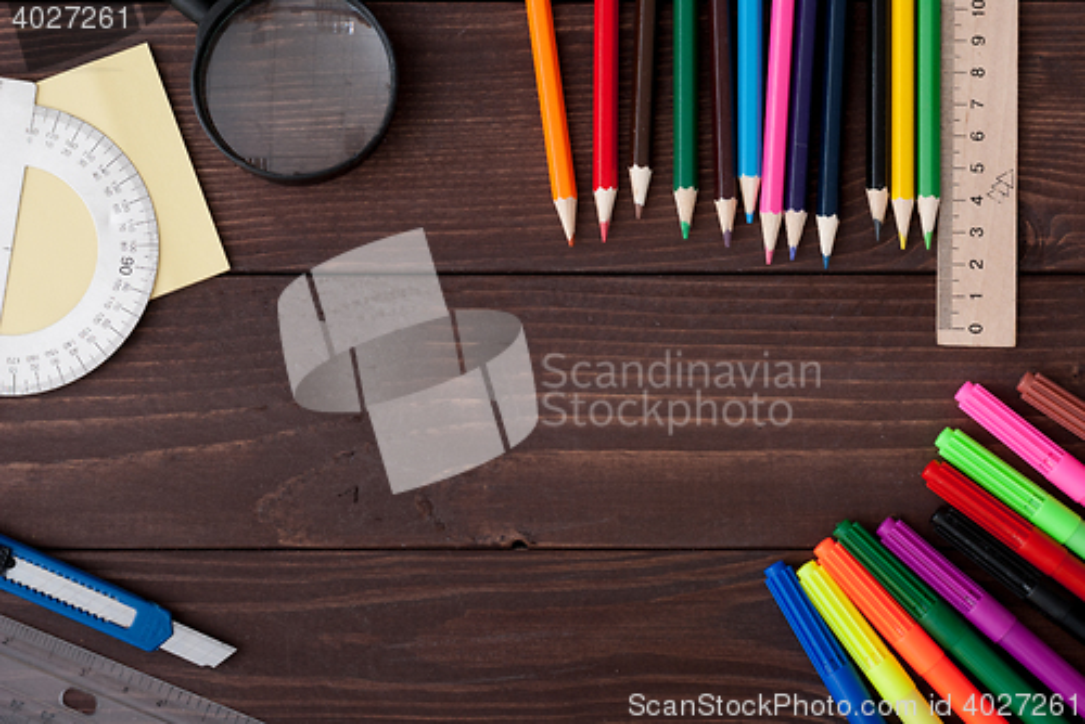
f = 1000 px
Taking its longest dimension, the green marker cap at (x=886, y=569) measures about 39 millimeters.
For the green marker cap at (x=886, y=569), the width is 9 millimeters.
